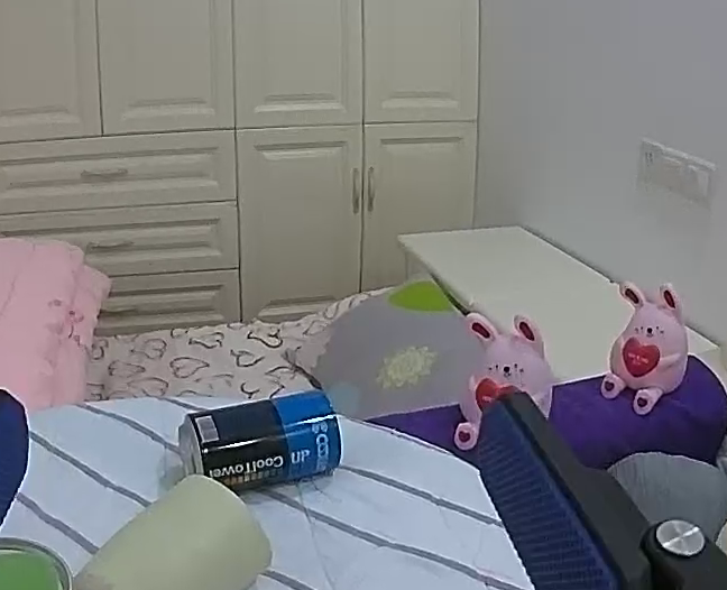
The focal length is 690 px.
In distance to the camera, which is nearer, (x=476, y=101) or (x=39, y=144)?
(x=39, y=144)

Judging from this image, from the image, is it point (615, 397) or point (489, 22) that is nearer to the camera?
point (615, 397)

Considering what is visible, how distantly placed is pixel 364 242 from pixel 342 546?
175.6cm

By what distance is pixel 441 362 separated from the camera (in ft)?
4.07

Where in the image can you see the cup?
(175, 565)

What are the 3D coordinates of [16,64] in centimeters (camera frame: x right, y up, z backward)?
(-95.7, 63.6, -167.6)

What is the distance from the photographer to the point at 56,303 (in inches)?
49.26

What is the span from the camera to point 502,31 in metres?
1.88

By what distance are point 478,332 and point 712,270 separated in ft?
2.28

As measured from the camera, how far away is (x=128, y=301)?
201.1 centimetres

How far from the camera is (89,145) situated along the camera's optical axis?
1.82 m

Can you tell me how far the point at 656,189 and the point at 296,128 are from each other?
1062mm

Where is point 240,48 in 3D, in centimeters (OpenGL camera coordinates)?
(-33.8, 69.6, -185.3)

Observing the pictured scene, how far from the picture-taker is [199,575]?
35.4cm

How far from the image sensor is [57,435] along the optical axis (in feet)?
1.75

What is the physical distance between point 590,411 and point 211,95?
4.736ft

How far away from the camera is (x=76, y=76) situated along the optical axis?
5.720 feet

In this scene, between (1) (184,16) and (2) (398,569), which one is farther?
(1) (184,16)
